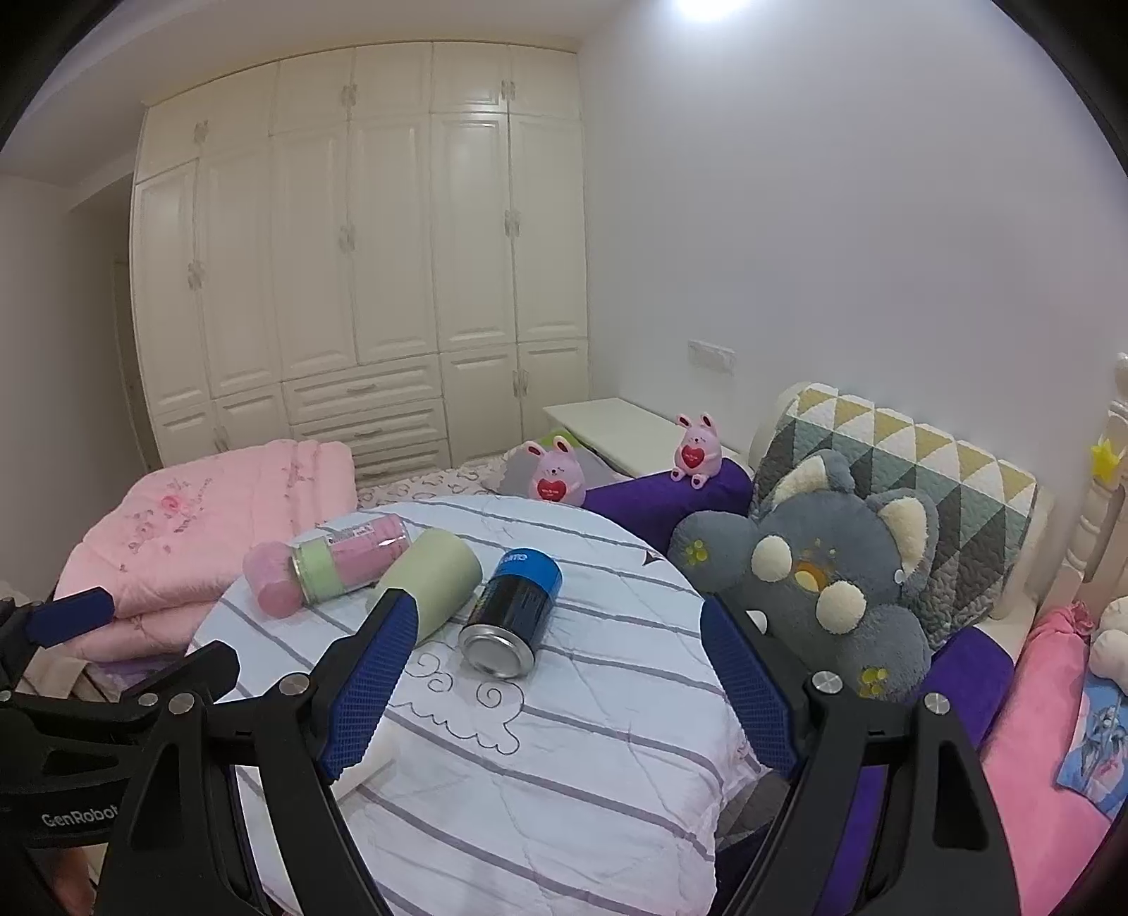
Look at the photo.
Question: Does nudging the grey plush toy at pixel [824, 564] on its right side, as the camera sees it, move it farther or closer, relative to the black-and-blue cooling-towel can at pixel [499, 640]?
(a) farther
(b) closer
Answer: (b) closer

Question: Sorting items by how far they are from the camera, farthest first, does the grey plush toy at pixel [824, 564] come after the black-and-blue cooling-towel can at pixel [499, 640]?
(a) yes
(b) no
Answer: (b) no

Question: To grab the black-and-blue cooling-towel can at pixel [499, 640] from the side while staying clear of the grey plush toy at pixel [824, 564], approach from its left or right side, camera's view?
(a) left
(b) right
Answer: (a) left

